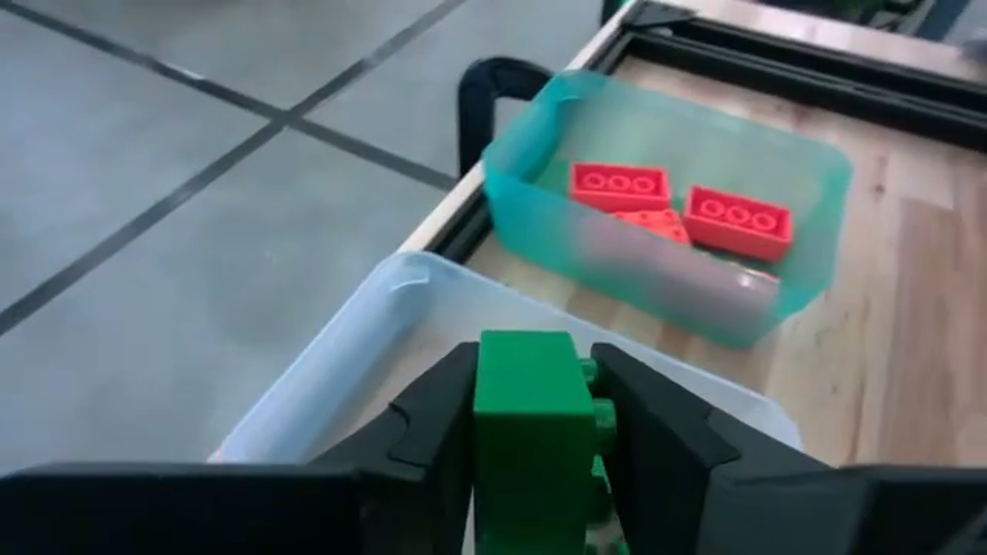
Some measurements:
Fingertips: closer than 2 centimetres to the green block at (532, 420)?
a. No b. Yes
a. No
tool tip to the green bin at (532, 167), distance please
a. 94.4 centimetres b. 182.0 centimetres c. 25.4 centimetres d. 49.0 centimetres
c. 25.4 centimetres
